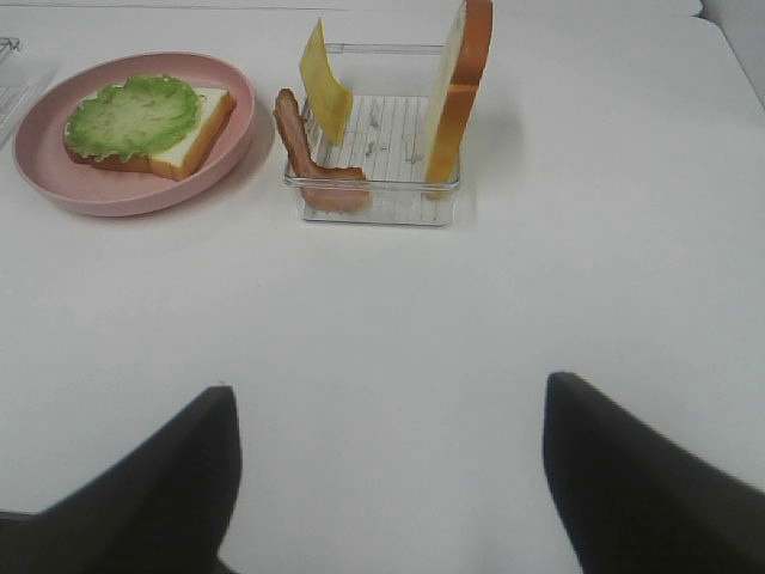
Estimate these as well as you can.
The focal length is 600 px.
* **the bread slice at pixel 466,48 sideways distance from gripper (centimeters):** 6 right
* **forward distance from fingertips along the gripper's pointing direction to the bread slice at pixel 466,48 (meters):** 0.32
